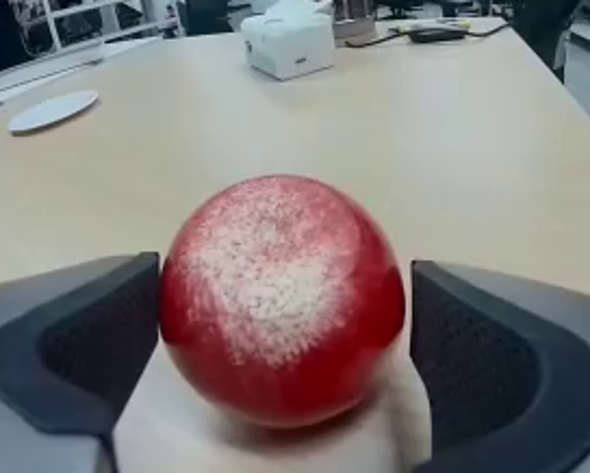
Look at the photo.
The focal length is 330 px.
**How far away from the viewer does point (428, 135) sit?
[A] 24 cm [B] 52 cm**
A

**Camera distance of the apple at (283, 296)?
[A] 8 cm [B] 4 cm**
A

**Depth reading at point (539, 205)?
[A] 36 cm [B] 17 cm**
B

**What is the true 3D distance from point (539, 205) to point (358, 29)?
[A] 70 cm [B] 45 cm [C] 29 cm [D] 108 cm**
B

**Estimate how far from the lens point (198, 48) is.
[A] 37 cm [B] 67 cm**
B

